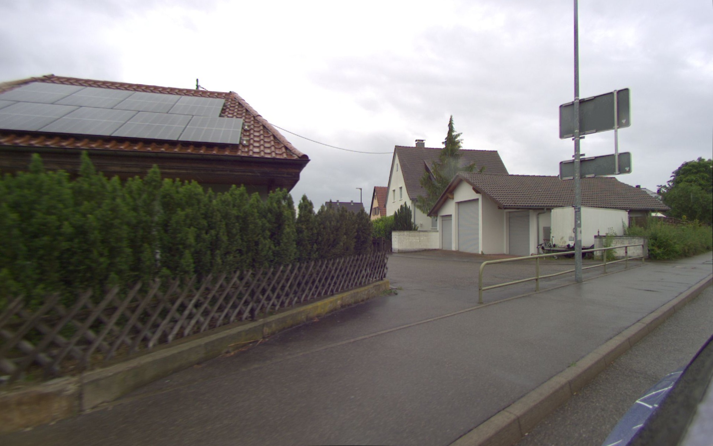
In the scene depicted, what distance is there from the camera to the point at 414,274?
1236cm

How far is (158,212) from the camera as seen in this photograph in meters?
3.86

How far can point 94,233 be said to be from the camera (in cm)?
309

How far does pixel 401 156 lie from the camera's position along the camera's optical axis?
123 ft

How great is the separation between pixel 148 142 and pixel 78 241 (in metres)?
3.97

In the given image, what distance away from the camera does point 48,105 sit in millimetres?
7292

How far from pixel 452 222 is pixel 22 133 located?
80.2ft

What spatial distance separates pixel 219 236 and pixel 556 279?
9199mm

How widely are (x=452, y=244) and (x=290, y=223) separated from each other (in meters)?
23.3

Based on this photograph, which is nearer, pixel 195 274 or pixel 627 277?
pixel 195 274

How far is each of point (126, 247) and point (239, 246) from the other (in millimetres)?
1452

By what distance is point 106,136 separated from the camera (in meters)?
6.30

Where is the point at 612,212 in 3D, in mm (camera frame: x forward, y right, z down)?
(17605, 12477, -305)

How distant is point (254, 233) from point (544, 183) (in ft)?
73.6

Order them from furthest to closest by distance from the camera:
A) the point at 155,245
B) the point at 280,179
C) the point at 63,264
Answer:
the point at 280,179 → the point at 155,245 → the point at 63,264

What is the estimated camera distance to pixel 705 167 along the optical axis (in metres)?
53.6

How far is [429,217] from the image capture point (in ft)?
113

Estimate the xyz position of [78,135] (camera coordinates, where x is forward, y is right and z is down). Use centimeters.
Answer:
(619, -459, -135)

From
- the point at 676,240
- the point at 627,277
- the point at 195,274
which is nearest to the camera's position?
the point at 195,274

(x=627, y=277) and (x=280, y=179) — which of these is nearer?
(x=280, y=179)

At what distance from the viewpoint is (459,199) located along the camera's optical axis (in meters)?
25.1

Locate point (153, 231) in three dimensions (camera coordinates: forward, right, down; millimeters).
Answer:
(3823, -2061, 127)

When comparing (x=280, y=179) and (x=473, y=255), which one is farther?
(x=473, y=255)
